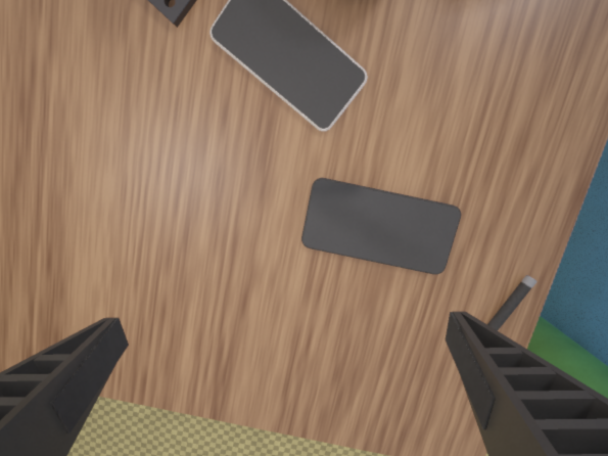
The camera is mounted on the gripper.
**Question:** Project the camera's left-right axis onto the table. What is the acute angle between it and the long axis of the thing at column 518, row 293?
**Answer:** 59°

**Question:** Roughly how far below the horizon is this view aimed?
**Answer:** 79°

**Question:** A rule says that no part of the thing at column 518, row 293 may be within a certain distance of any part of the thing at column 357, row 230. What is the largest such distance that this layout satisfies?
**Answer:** 7.8 cm

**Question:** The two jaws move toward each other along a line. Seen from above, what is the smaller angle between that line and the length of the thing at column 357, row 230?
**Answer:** 13°

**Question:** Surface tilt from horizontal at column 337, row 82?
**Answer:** 0°

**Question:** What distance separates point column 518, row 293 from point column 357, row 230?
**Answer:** 18.6 cm

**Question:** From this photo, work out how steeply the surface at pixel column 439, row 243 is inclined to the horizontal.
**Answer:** 0°

